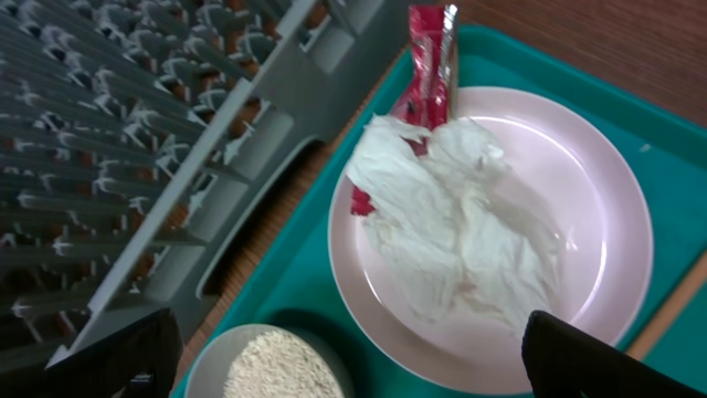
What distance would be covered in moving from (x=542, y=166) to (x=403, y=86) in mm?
107

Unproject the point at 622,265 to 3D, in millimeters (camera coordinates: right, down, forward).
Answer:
(150, 38, 196)

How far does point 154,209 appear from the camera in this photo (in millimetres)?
198

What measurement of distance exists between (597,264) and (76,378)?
0.780ft

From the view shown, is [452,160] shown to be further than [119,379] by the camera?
Yes

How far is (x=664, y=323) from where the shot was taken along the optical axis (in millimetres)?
197

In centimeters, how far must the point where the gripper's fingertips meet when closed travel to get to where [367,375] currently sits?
17.8

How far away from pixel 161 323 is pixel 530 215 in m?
0.211

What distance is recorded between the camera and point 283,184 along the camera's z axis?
0.290 meters

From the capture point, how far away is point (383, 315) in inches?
9.51

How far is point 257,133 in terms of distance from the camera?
226mm

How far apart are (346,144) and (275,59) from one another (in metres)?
0.085

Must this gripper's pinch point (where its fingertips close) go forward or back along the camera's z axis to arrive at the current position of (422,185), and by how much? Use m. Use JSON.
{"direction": "forward", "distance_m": 0.103}

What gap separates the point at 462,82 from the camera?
25.1 centimetres

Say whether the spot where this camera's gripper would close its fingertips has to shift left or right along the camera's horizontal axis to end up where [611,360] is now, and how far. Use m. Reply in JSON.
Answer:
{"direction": "right", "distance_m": 0.048}

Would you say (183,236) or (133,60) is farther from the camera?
(133,60)

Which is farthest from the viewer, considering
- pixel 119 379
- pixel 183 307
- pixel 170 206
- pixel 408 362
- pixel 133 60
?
pixel 133 60

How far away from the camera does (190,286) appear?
25.6cm

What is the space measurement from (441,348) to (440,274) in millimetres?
48

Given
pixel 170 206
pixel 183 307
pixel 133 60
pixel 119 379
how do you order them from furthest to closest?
pixel 133 60, pixel 183 307, pixel 170 206, pixel 119 379

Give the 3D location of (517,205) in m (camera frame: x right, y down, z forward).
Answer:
(0.106, 0.005, 0.227)

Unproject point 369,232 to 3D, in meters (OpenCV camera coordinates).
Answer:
(0.013, 0.024, 0.241)

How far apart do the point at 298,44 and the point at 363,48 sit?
0.186 ft

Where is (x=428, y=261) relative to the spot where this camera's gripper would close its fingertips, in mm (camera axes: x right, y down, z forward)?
(49, 6, 133)

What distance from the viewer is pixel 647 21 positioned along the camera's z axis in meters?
0.222

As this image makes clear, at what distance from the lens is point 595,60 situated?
22.8 cm

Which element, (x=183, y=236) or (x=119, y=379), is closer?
(x=119, y=379)
